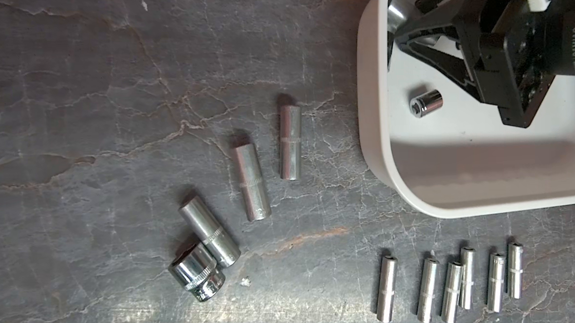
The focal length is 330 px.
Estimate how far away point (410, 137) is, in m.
0.263
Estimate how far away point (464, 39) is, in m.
0.186
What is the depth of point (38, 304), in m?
0.196
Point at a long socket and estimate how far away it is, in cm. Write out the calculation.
Position in the image: (431, 265)
Opposite edges: (423, 322), (432, 257)
Size in the image = √((432 - 423)² + (322 - 257)²) = 66 px
Physical size ≈ 5.0 cm
Depth = focal length × physical size / size in the image = 330 × 5.0 / 66 = 25.0 cm
